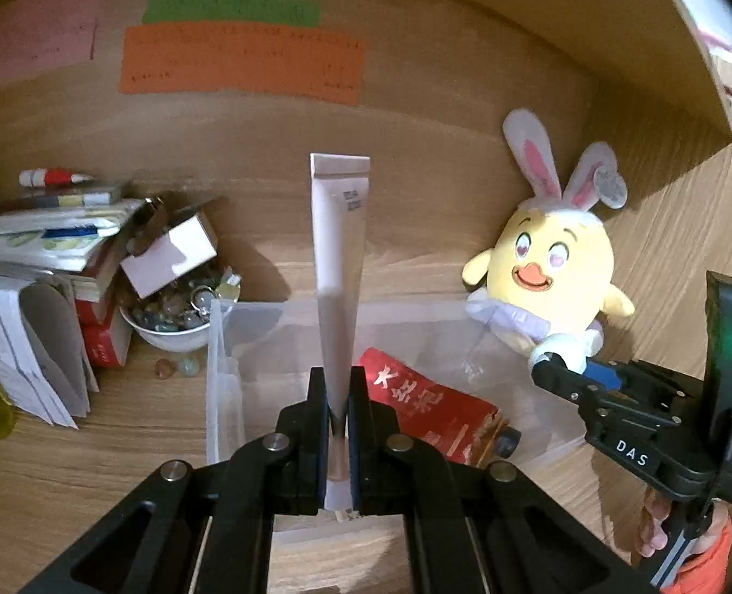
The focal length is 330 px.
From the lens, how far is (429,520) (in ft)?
0.170

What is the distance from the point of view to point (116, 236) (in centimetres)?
19.4

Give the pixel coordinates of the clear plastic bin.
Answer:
(226, 377)

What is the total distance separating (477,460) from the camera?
0.208 m

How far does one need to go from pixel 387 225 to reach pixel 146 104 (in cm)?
26.8

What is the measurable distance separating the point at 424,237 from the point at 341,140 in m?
0.151

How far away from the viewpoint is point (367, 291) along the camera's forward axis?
1.301 feet

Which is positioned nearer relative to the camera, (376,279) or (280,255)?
(280,255)

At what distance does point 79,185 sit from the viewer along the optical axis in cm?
19.1

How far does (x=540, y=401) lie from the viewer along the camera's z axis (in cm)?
26.8

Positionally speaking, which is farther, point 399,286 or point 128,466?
point 399,286

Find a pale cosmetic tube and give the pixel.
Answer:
(340, 225)

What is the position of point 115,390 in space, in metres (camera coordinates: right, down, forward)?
(-0.206, 0.080, 0.210)

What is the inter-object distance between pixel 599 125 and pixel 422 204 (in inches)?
11.22

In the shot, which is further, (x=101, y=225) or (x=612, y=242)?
(x=612, y=242)

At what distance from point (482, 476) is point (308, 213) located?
0.288 m

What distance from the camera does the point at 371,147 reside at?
29.3 centimetres

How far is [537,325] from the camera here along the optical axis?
0.970ft

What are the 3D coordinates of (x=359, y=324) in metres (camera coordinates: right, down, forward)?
(-0.005, 0.022, 0.267)
